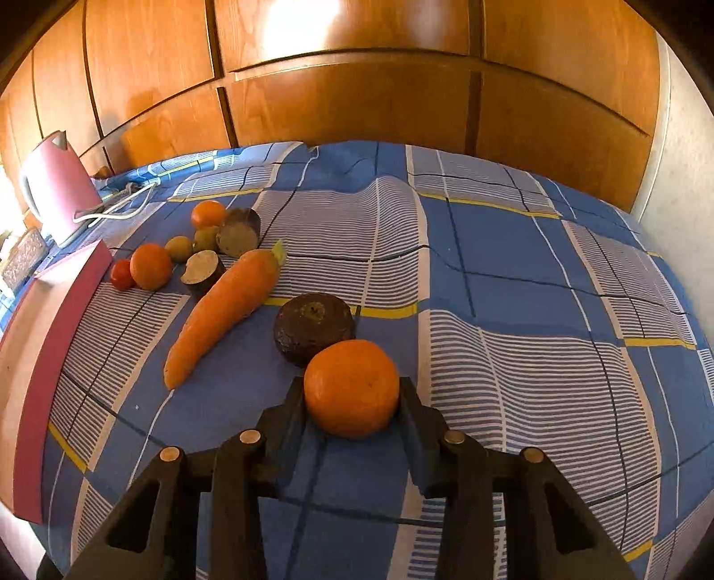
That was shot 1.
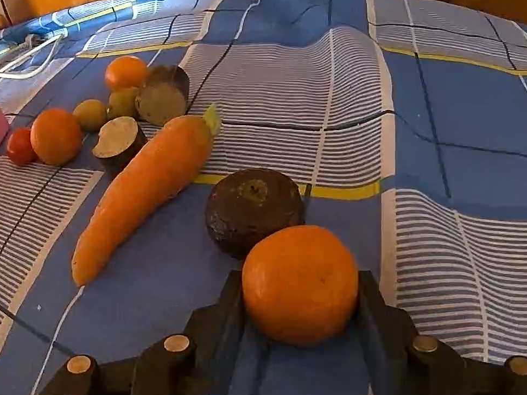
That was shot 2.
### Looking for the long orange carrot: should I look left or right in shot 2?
left

